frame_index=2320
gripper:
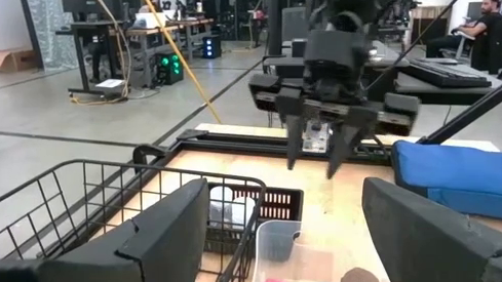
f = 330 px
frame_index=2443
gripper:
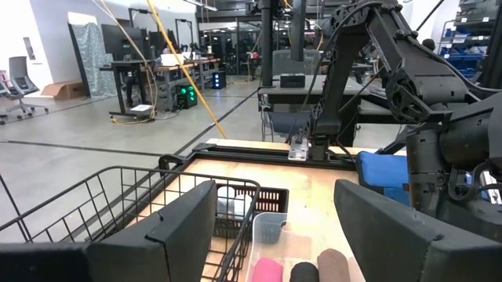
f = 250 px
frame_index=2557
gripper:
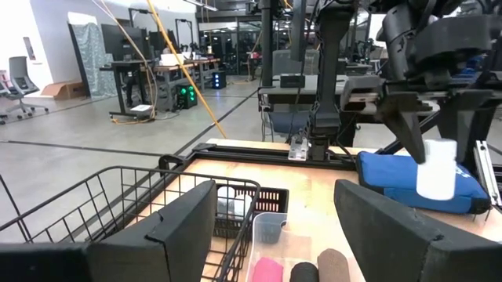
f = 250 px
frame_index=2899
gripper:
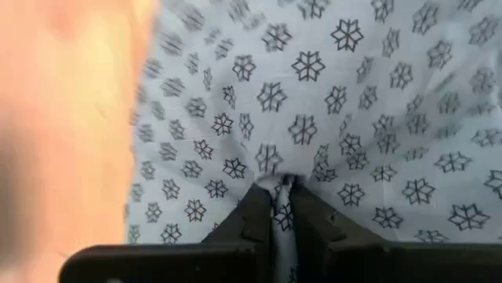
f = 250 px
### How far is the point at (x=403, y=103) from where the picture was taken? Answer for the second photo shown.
The point at (x=403, y=103) sits about 30.2 centimeters away.

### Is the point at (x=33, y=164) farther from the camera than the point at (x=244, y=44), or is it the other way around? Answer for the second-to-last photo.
The point at (x=244, y=44), by depth.

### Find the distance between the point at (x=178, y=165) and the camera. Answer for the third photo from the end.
Somewhere near 69.8 centimeters.

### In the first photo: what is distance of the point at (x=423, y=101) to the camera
Around 109.7 centimeters.

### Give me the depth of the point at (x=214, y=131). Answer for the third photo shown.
351.5 centimeters.

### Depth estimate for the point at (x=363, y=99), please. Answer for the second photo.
127.4 centimeters, roughly.

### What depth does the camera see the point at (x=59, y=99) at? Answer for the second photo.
The camera is 509.2 centimeters from the point at (x=59, y=99).

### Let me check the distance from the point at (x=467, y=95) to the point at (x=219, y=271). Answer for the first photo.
I'd say 101.0 centimeters.

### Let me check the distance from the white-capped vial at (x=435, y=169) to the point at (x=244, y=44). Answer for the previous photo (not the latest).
568.5 centimeters or so.

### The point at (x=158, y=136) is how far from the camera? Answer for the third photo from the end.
The point at (x=158, y=136) sits about 337.1 centimeters away.

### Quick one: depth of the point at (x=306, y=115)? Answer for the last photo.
The depth is 9.3 centimeters.

